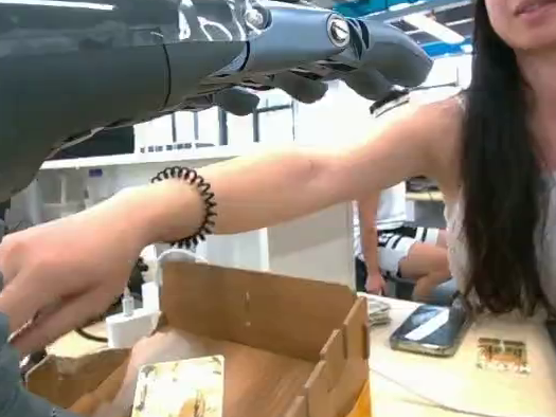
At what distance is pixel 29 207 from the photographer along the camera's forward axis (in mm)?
1378

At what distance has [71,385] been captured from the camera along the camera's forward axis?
1.183 feet

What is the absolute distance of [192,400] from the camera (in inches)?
10.92

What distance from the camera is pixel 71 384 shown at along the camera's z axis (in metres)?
0.361

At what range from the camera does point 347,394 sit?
0.282 meters

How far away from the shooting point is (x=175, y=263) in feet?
1.306

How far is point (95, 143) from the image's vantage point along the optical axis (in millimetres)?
1112

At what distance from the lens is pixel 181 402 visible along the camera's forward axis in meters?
0.277
